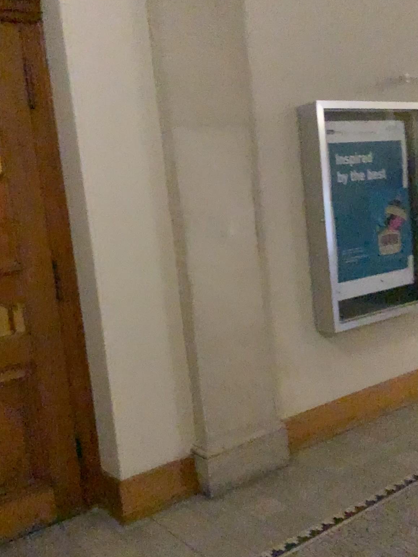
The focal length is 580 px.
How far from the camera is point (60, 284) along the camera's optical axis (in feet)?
10.2

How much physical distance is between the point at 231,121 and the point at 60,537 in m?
2.44

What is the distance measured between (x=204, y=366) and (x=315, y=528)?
1000 mm

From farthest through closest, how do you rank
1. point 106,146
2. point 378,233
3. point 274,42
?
1. point 378,233
2. point 274,42
3. point 106,146

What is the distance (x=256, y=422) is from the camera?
347 cm

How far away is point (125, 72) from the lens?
9.92 feet

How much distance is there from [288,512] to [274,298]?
1291 millimetres

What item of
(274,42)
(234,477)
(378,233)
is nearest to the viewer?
(234,477)

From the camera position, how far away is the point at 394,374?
173 inches

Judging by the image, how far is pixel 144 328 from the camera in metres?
3.15

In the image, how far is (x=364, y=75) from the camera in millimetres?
4102

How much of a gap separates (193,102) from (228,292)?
1077 mm

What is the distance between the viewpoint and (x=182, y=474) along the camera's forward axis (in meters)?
3.28

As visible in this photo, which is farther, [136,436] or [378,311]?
[378,311]

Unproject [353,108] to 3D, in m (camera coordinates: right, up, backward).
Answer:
(0.98, 1.16, -3.95)

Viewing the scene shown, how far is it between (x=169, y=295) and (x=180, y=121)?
37.5 inches

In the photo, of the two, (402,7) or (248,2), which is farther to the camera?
(402,7)

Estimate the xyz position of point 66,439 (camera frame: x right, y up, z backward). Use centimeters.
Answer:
(-79, -89, -316)

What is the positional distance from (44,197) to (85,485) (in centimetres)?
161

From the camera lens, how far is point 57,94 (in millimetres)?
2938

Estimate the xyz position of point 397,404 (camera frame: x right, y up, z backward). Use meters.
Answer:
(1.40, -0.93, -4.34)

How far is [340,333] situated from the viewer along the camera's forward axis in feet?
13.2

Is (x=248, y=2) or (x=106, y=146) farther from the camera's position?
(x=248, y=2)
